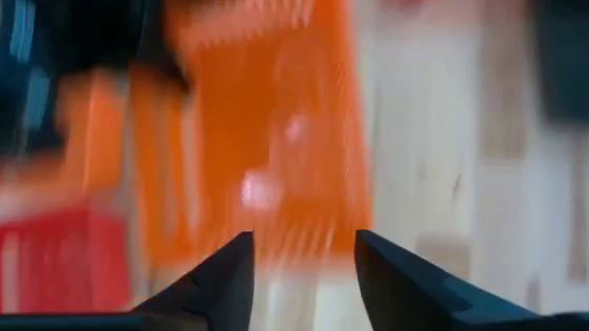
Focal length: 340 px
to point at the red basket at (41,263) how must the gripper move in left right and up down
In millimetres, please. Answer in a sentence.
Move the gripper 255 millimeters to the left and 141 millimeters down.
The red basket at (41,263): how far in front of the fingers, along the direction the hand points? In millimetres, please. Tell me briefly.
210 millimeters ahead.
